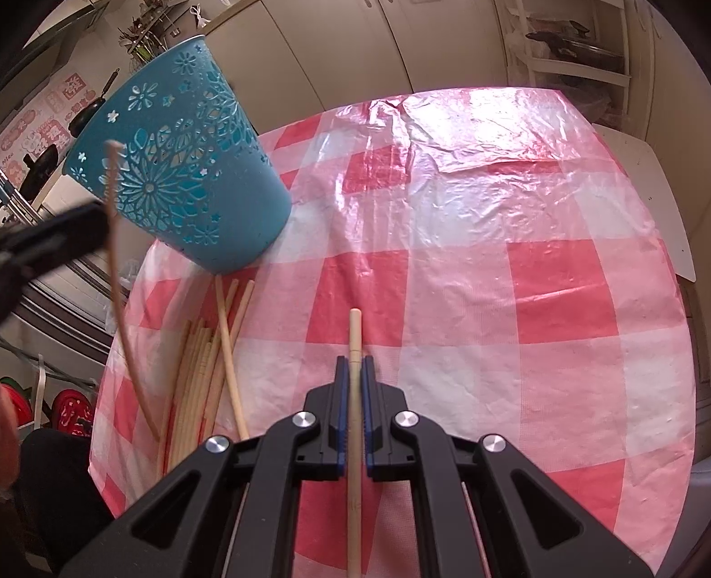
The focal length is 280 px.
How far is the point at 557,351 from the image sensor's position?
9.7 centimetres

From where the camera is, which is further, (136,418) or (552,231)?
(136,418)

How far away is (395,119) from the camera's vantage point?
0.767ft

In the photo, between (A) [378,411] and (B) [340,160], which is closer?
(A) [378,411]

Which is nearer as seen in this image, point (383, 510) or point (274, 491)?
point (274, 491)

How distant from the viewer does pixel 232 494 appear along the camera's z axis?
55 mm

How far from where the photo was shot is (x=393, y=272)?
14.6 cm

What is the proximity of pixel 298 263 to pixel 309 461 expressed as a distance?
13.0cm

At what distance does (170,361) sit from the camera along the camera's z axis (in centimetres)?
18.5

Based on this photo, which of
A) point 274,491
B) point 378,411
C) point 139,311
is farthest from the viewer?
point 139,311

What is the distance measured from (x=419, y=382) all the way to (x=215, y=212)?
14.3cm

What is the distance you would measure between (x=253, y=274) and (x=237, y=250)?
21 millimetres

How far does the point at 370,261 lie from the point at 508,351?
88mm

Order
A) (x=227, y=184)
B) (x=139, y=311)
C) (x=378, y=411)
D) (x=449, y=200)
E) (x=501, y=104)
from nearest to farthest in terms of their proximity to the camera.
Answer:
(x=378, y=411) < (x=227, y=184) < (x=449, y=200) < (x=501, y=104) < (x=139, y=311)

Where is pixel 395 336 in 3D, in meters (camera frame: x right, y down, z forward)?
(0.019, 0.022, 0.126)

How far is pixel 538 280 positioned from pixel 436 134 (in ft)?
0.50

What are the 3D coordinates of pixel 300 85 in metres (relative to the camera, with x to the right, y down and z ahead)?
(-0.219, -0.822, 0.889)

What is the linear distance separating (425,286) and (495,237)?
5.0cm

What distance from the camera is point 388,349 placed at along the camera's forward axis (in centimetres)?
12.5

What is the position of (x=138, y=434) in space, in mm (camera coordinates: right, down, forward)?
(-194, 127, 164)

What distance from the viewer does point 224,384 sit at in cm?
15.2

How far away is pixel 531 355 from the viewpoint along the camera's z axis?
0.10 m

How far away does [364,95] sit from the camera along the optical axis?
0.90 meters
